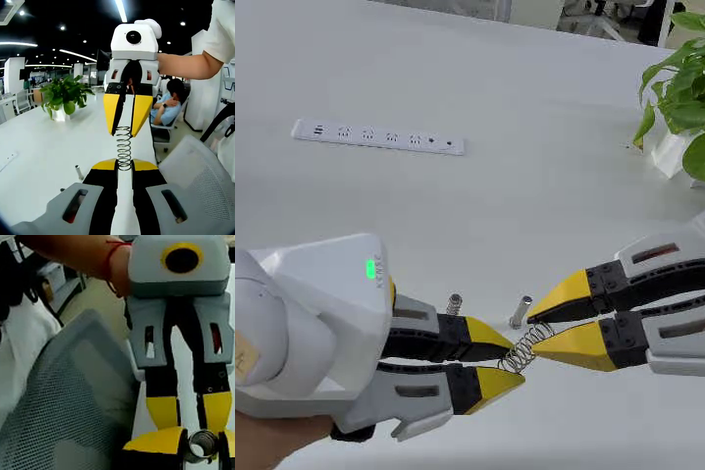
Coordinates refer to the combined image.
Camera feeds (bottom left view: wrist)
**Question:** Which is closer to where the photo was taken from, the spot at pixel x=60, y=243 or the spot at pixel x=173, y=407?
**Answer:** The spot at pixel x=173, y=407.

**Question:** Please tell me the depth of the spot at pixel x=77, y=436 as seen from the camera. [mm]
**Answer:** 342 mm.

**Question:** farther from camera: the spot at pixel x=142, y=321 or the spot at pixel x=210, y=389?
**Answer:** The spot at pixel x=142, y=321.

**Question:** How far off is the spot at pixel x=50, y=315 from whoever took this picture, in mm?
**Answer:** 373 mm.

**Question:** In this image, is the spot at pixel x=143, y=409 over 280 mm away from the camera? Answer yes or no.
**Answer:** Yes.

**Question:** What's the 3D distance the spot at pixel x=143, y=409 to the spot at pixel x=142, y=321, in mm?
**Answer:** 245 mm.

